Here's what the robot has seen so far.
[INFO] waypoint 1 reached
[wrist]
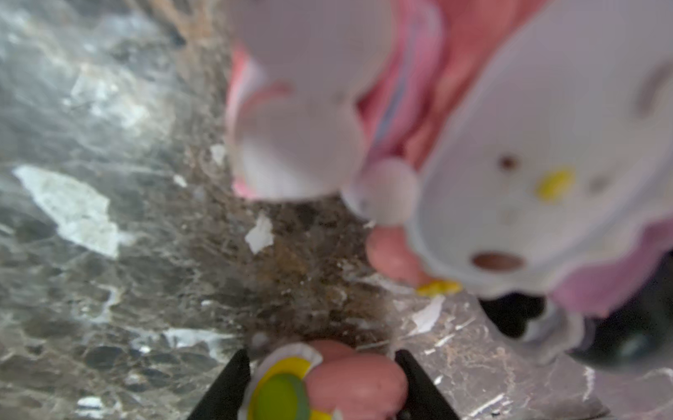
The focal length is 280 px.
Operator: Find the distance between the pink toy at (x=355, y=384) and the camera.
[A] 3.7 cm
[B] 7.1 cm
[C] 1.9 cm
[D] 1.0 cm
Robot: B
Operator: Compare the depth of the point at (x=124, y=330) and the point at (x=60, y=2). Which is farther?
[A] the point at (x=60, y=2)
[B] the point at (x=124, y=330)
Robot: B
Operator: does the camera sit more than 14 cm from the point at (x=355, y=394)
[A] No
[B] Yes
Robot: A
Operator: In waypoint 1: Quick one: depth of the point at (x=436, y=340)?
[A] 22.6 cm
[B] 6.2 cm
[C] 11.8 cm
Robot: C
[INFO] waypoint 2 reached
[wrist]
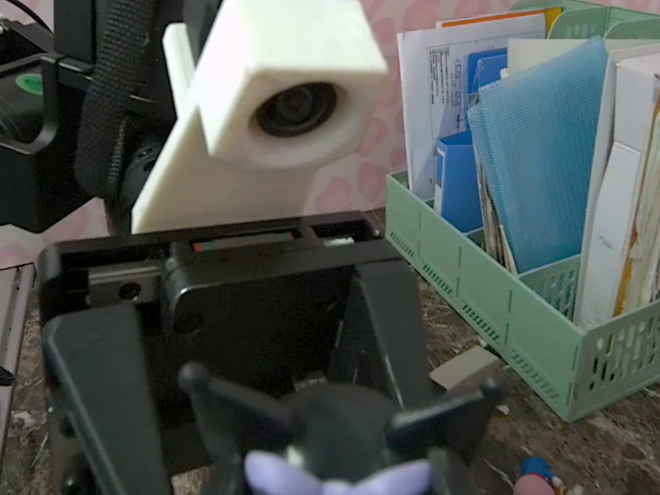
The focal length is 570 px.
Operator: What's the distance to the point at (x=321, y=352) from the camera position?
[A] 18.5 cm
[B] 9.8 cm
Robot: A
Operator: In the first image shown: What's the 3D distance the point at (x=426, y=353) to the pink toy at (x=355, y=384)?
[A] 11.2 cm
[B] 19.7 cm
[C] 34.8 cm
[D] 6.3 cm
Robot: D
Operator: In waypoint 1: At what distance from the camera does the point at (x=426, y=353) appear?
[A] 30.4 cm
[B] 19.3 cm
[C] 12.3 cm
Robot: C
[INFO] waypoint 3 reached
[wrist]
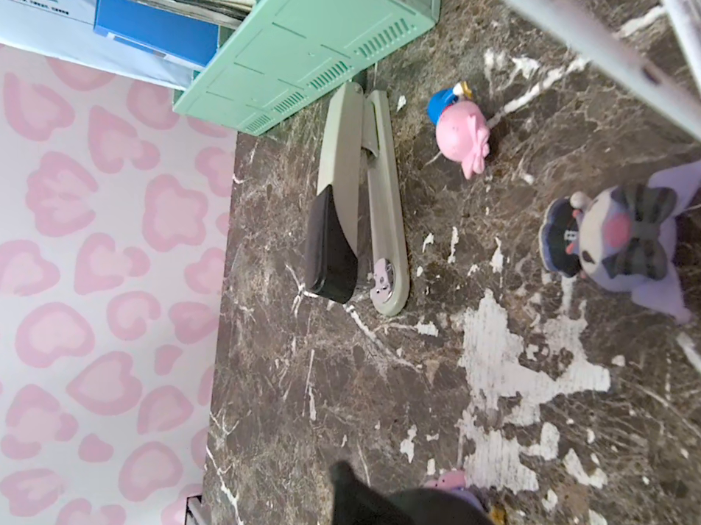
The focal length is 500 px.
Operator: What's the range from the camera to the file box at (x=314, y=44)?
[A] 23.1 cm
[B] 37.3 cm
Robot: B
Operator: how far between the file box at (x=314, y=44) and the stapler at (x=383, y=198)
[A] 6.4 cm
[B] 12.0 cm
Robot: B
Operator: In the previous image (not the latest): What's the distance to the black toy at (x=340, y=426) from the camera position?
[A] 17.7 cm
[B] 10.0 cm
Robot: B
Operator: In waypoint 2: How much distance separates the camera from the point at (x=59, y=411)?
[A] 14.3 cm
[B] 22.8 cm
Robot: A
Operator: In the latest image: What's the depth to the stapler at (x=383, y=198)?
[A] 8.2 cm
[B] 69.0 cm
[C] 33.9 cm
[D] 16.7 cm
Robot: C
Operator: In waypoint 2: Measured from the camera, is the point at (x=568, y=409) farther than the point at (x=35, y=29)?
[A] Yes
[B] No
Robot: A
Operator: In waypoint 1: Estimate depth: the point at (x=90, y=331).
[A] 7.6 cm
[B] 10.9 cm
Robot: A
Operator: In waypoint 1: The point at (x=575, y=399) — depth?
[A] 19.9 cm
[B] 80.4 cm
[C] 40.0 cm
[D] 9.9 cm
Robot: A
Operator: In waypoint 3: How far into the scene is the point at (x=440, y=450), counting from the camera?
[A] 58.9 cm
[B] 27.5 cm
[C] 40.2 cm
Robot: B
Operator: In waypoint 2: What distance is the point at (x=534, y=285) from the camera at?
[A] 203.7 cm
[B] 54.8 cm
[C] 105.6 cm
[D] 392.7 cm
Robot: B
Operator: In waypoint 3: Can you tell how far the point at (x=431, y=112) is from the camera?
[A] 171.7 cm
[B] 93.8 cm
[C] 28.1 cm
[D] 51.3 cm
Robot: C
